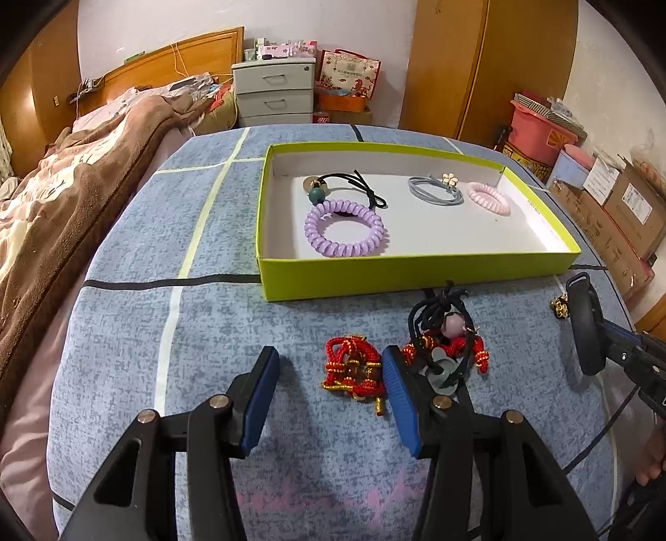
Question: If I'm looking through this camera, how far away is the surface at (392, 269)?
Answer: approx. 129 mm

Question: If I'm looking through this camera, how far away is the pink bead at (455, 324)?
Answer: approx. 122 mm

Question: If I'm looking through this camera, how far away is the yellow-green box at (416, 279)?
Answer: approx. 139 mm

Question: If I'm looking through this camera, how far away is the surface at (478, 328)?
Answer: approx. 136 mm

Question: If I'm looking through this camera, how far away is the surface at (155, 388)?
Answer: approx. 103 mm

